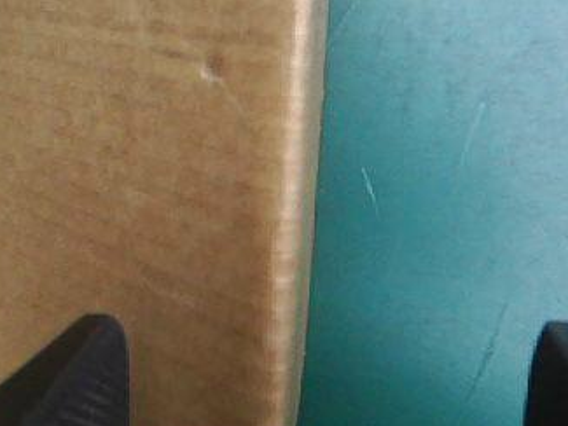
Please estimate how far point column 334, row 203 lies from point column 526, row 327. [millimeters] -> Approximately 60 mm.
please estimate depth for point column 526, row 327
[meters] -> Looks like 0.226 m.
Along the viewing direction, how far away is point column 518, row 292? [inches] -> About 8.9 in.
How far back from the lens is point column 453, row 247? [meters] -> Maybe 0.225 m.
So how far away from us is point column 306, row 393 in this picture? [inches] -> Around 9.2 in.
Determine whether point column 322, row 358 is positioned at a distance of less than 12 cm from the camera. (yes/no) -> No.
